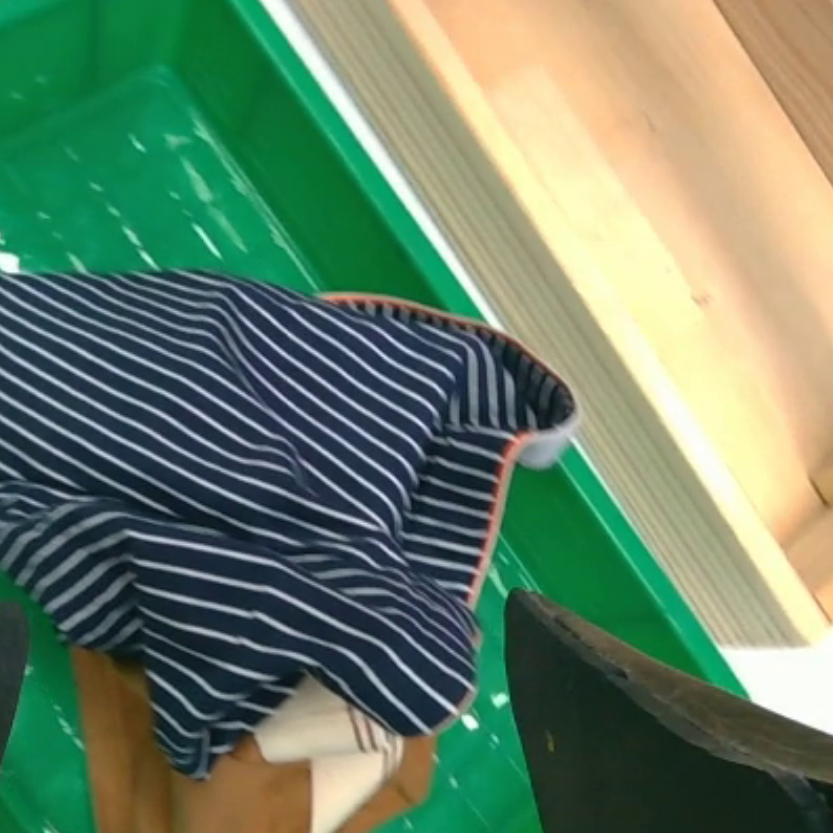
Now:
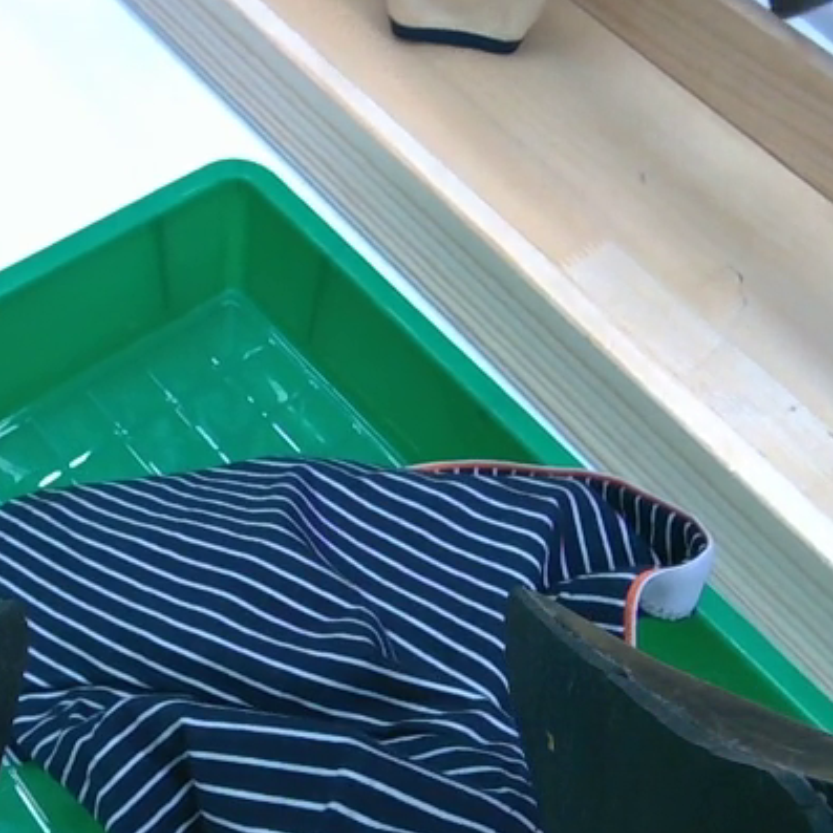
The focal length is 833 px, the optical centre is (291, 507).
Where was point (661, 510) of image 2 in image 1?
[543, 374]
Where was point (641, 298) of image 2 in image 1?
[558, 136]
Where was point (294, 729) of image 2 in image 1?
[226, 548]
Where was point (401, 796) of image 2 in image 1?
[313, 611]
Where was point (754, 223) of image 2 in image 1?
[676, 70]
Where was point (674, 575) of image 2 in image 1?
[546, 438]
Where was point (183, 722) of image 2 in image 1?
[128, 534]
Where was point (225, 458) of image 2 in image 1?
[149, 260]
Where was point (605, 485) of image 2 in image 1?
[501, 343]
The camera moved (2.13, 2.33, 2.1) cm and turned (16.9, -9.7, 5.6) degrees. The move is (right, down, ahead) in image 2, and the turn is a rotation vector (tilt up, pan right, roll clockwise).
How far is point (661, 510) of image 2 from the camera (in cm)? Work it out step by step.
Same point in image 1: (543, 374)
Lens distortion: small
Corrected for the turn = (543, 374) rotated by (-16.9, 9.7, -5.6) degrees = (702, 588)
Shift in y = 588 - 510 = 78 px
Pixels from centre = 588 - 507 = 81 px
Depth = (focal length * move down - pixels from centre * move ahead) / shift = (833 * 2.33 - 81 * 2.1) / 78 = (1940.89 - 170.1) / 78 = 1770.79 / 78 = 22.7 cm
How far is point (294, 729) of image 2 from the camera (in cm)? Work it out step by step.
Same point in image 1: (226, 548)
Lens distortion: small
Corrected for the turn = (226, 548) rotated by (-16.9, 9.7, -5.6) degrees = (386, 806)
Shift in x = 386 - 294 = 92 px
Pixels from centre = 386 - 291 = 95 px
Depth = (focal length * move right - pixels from centre * move ahead) / shift = (833 * 2.13 - 95 * 2.1) / 92 = (1774.29 - 199.5) / 92 = 1574.79 / 92 = 17.1 cm
